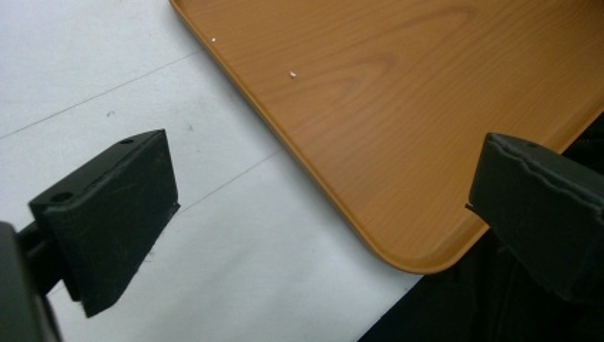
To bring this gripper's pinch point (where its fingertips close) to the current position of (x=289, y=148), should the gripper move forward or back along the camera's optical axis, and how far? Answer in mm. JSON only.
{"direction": "forward", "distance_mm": 74}

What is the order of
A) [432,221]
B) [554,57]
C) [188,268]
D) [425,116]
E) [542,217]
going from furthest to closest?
[554,57]
[425,116]
[432,221]
[188,268]
[542,217]

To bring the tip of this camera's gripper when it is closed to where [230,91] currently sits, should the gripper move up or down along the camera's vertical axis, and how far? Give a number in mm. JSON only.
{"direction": "up", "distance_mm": 47}

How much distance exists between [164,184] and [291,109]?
12.4 cm

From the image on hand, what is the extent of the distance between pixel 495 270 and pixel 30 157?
0.857ft

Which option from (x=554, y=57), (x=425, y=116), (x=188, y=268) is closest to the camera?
(x=188, y=268)

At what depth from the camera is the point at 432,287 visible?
16.6 cm

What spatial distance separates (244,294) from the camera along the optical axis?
154 mm

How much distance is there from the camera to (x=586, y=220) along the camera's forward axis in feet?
0.187

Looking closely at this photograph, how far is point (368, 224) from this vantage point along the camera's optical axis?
0.572 feet

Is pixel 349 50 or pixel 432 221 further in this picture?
pixel 349 50

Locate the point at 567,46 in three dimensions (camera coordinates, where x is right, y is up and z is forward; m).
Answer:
(0.221, 0.104, 0.256)

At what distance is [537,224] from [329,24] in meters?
0.204

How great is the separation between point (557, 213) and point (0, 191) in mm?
226

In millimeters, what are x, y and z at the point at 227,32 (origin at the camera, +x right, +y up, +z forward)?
(-52, 97, 214)

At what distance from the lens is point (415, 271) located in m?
0.161

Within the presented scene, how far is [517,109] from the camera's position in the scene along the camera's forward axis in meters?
0.223

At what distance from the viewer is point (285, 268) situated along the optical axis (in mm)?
162

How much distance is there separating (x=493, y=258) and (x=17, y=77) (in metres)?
0.296

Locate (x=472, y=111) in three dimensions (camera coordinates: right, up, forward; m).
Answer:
(0.119, 0.042, 0.216)

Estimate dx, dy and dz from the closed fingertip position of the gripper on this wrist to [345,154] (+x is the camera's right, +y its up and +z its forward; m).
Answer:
(0.022, 0.006, 0.082)

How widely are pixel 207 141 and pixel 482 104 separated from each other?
191mm

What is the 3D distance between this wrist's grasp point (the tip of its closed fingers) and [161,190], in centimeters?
5.0

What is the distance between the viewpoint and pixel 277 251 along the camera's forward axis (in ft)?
0.541

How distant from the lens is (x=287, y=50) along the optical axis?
8.42 inches

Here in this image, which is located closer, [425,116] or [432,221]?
[432,221]

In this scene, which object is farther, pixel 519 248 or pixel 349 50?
pixel 349 50
